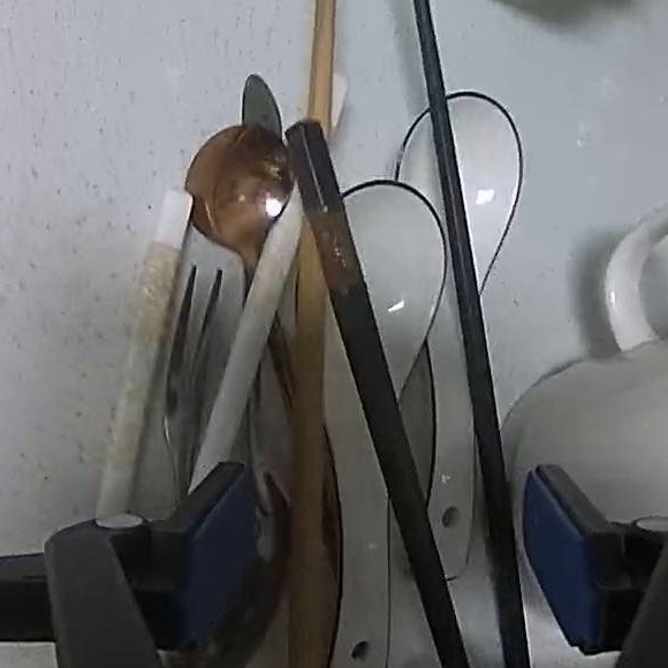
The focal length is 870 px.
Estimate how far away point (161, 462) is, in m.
0.195
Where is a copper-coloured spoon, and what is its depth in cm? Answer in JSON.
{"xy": [241, 187], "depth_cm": 21.8}
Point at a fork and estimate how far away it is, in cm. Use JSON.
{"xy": [197, 320], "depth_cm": 20.9}
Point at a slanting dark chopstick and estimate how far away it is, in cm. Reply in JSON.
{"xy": [380, 415], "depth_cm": 21.9}
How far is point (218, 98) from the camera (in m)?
0.234
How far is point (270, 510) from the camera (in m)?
0.202
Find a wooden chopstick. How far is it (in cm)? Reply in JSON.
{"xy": [325, 23], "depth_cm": 25.1}
